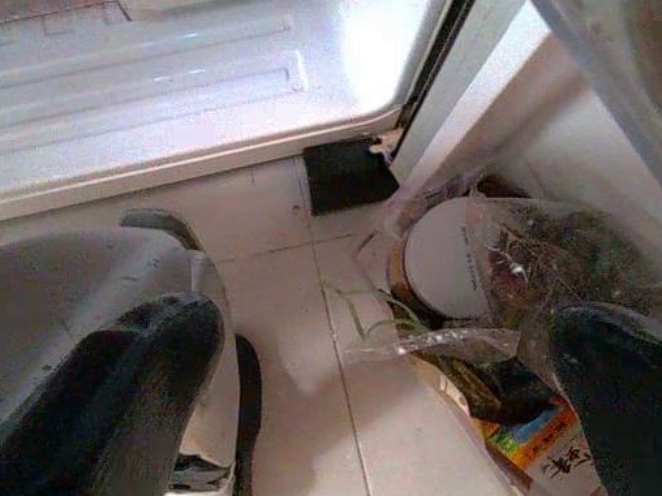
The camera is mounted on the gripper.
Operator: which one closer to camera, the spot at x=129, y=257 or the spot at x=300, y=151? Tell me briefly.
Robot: Looks like the spot at x=129, y=257.
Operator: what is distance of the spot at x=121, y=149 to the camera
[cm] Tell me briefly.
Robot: The depth is 44.4 cm.
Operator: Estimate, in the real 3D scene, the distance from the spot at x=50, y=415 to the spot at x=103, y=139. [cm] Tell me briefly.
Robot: The distance is about 42.7 cm.
